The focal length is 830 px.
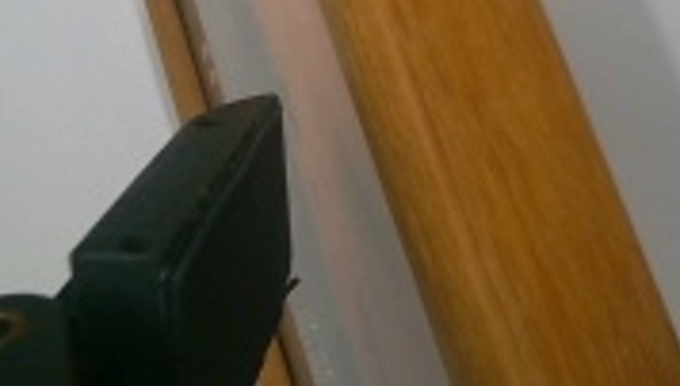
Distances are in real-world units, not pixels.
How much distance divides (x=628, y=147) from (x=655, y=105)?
1.2 centimetres

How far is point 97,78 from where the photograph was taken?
215 mm

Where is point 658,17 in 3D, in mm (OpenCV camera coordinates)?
(79, -43, 194)

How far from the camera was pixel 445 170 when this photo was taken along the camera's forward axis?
2.62 inches

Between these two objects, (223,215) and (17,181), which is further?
(17,181)

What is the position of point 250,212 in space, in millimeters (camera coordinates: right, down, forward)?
(-8, 2, 84)

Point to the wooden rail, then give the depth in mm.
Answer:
(464, 105), 67 mm

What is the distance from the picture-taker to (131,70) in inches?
8.41

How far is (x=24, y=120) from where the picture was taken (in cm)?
21.6

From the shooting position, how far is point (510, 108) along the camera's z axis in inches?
2.66

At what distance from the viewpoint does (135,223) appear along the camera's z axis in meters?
0.07

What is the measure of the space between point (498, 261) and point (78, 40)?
17.5 centimetres

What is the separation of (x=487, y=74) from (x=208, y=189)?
0.03m

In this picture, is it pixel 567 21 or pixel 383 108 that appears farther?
pixel 567 21

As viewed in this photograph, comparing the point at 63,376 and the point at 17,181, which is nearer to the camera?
the point at 63,376

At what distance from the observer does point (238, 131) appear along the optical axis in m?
0.09

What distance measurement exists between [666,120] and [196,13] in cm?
11.3

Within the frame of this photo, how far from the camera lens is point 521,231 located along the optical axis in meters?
0.07
